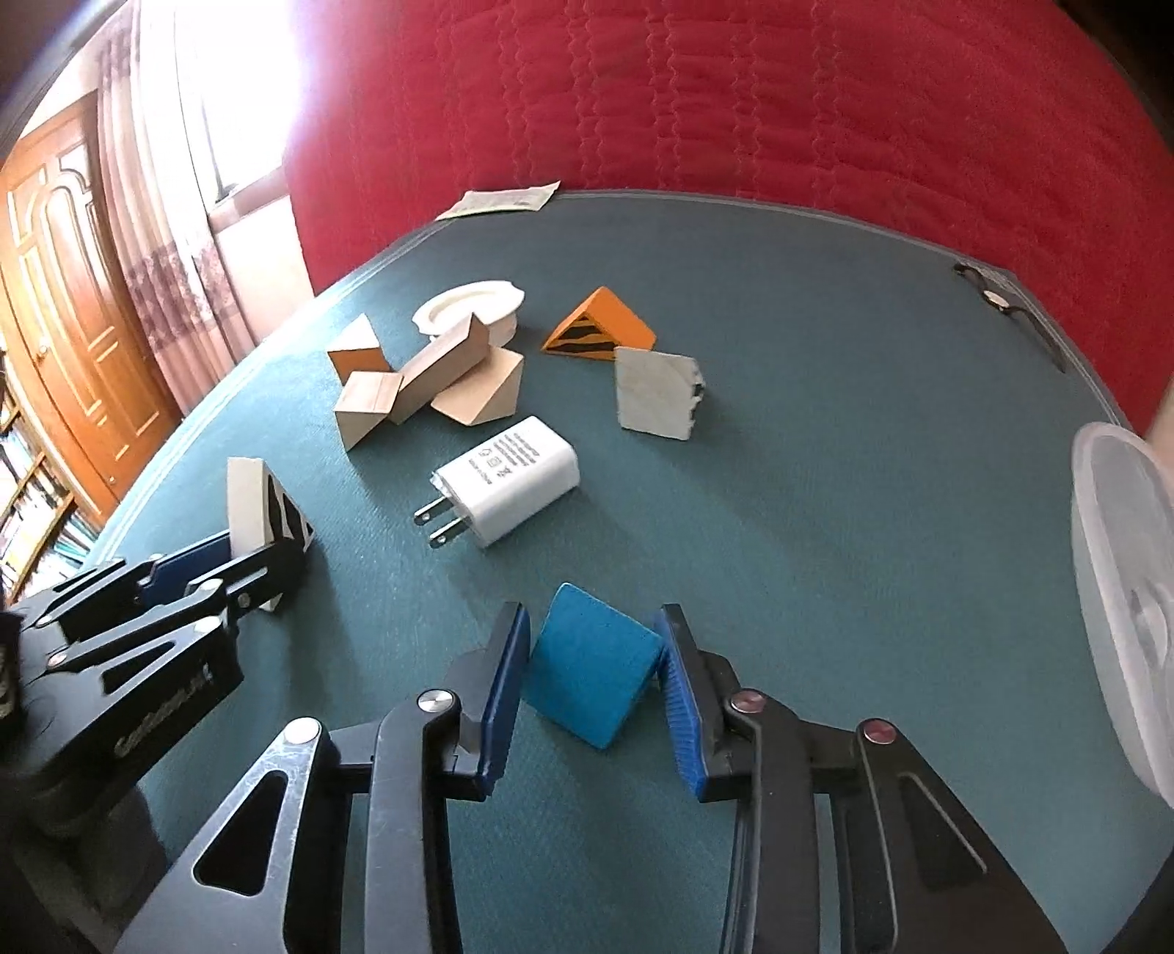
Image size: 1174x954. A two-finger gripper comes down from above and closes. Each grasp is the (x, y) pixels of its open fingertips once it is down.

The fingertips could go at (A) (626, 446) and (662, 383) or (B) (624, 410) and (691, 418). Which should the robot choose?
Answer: A

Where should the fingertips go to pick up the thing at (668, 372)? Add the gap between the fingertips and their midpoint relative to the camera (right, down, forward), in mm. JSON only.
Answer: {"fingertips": [[577, 420], [737, 409]], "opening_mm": 66, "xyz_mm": [29, -34, 180]}

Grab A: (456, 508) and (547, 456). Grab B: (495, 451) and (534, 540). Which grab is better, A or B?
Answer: B

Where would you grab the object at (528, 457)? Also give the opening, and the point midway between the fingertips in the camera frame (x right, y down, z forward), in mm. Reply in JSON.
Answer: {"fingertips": [[471, 444], [540, 569]], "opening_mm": 70, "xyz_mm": [-32, 1, 164]}

